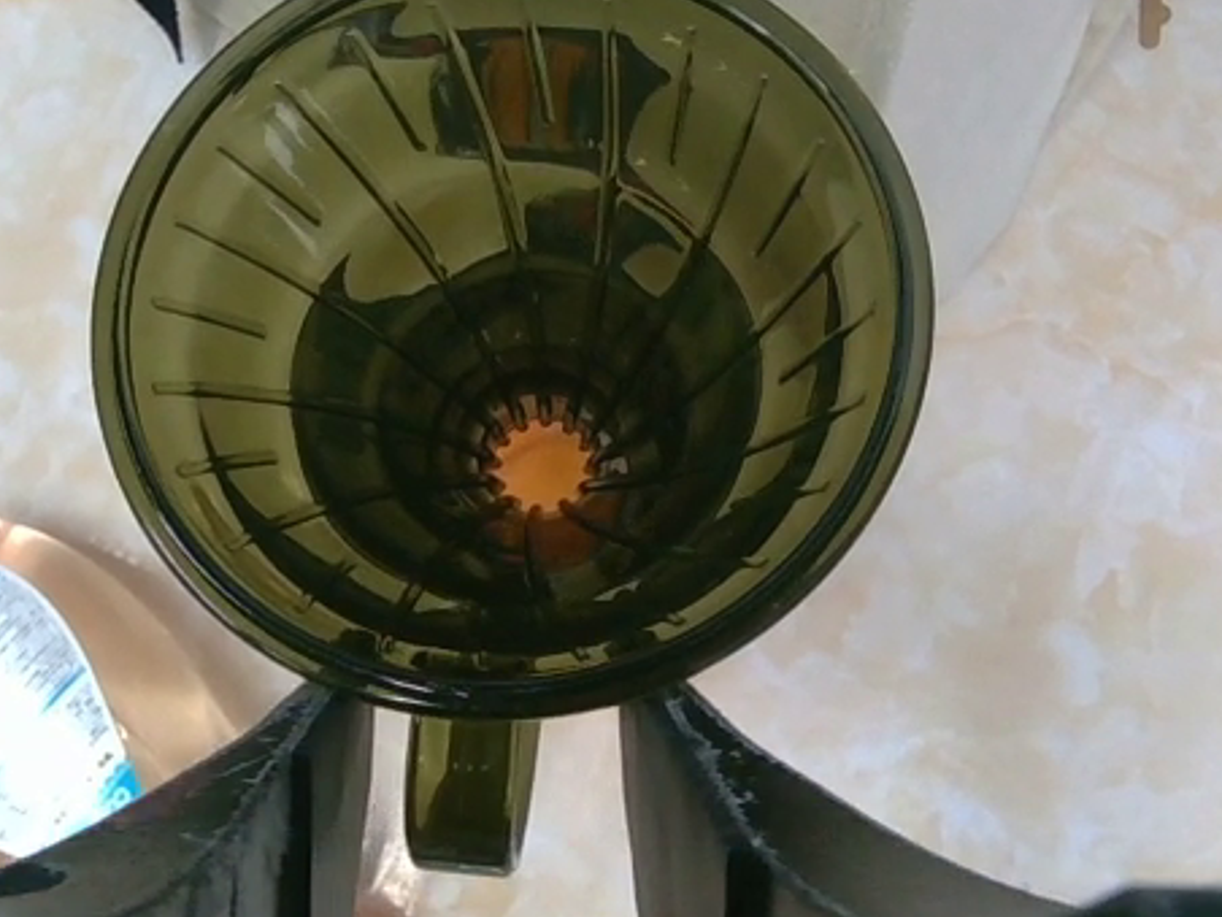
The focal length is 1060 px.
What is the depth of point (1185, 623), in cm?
31.3
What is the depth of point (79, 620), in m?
0.30
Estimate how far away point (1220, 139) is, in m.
0.34
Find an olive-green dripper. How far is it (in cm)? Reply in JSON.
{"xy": [512, 320], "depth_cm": 18.6}
